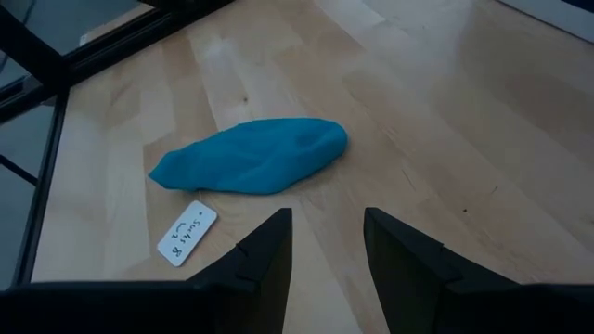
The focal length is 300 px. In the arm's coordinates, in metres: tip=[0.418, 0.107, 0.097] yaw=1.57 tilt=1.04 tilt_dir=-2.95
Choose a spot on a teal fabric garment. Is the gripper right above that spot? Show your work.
Teal fabric garment: at (251, 160)
Where the gripper would land: (369, 296)
Error right in the picture ≈ -0.083 m
Error up in the picture ≈ 0.112 m
Picture right, in the arm's axes = (cos(yaw), sin(yaw)) = (cos(1.57), sin(1.57)) = (0.001, 1.000)
Picture up, in the arm's axes = (-sin(yaw), cos(yaw)) = (-1.000, 0.001)
Move = error right * picture right + error up * picture up = -0.083 * (0.001, 1.000) + 0.112 * (-1.000, 0.001) = (-0.112, -0.083) m
New position = tip + move = (0.418, 0.107) + (-0.112, -0.083) = (0.306, 0.024) m
Distance to move = sqrt((-0.112)^2 + (-0.083)^2) = 0.139 m
Lined up (within 0.02 m)? 0.139 >= 0.02, so no
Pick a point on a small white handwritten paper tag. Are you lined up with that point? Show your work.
Small white handwritten paper tag: at (184, 235)
Where the gripper would land: (369, 296)
Error right in the picture ≈ -0.147 m
Error up in the picture ≈ 0.059 m
Picture right, in the arm's axes = (cos(yaw), sin(yaw)) = (cos(1.57), sin(1.57)) = (0.001, 1.000)
Picture up, in the arm's axes = (-sin(yaw), cos(yaw)) = (-1.000, 0.001)
Move = error right * picture right + error up * picture up = -0.147 * (0.001, 1.000) + 0.059 * (-1.000, 0.001) = (-0.059, -0.147) m
New position = tip + move = (0.418, 0.107) + (-0.059, -0.147) = (0.359, -0.040) m
Distance to move = sqrt((-0.059)^2 + (-0.147)^2) = 0.158 m
Lined up (within 0.02 m)? 0.158 >= 0.02, so no
